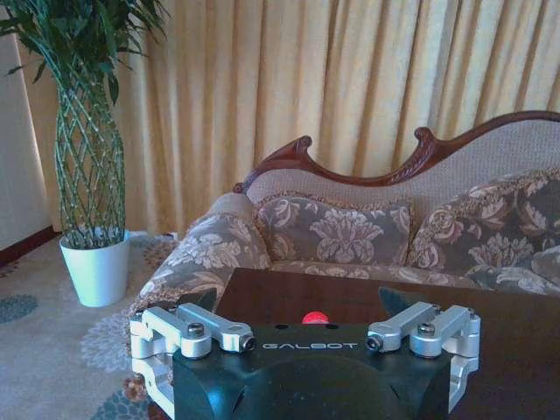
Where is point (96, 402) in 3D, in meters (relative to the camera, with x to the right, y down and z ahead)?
(-0.686, 0.698, 1.271)

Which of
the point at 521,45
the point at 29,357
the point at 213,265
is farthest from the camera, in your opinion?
the point at 521,45

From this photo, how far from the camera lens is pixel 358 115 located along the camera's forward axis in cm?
212.6

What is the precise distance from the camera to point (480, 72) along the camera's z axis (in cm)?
201.0

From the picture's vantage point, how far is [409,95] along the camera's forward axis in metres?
2.05

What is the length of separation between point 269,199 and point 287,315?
1.06 metres

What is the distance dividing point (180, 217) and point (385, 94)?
1.55 meters

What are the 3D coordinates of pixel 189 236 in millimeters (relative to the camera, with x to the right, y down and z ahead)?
(-340, 83, 1276)

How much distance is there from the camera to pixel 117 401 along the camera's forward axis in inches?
50.23

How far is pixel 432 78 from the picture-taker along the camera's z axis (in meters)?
1.99

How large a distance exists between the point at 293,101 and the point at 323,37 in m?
0.39

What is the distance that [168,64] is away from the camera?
2.10m

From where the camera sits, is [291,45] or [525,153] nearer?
[525,153]

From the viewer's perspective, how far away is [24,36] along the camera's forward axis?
145.1 cm

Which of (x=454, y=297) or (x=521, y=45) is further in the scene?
(x=521, y=45)

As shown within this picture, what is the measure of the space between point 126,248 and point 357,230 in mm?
1221

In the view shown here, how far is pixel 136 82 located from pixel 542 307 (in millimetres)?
2282

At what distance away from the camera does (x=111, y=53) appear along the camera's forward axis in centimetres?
138.7

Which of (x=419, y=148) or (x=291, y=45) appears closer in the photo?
(x=419, y=148)

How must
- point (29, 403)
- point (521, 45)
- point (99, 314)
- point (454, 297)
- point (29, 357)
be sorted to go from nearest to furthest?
1. point (454, 297)
2. point (29, 403)
3. point (29, 357)
4. point (99, 314)
5. point (521, 45)

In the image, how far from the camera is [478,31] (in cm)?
194.4

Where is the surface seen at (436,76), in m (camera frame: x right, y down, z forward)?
(0.899, -0.800, 1.992)

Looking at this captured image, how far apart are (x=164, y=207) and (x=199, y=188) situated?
0.29m
